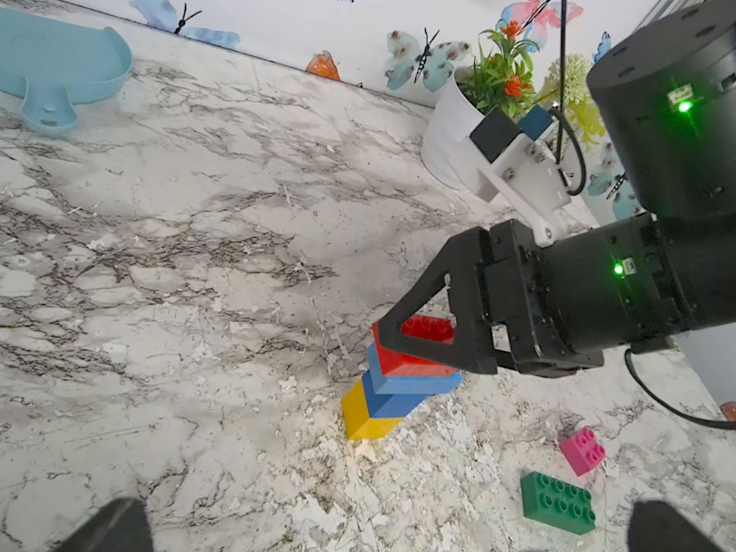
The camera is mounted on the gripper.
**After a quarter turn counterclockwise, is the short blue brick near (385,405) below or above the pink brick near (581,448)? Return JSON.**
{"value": "below"}

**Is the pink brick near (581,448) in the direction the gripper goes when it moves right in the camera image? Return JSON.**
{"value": "yes"}

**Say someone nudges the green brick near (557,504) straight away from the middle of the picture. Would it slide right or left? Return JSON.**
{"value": "right"}

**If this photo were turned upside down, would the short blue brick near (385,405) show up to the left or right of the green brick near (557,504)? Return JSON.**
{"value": "right"}

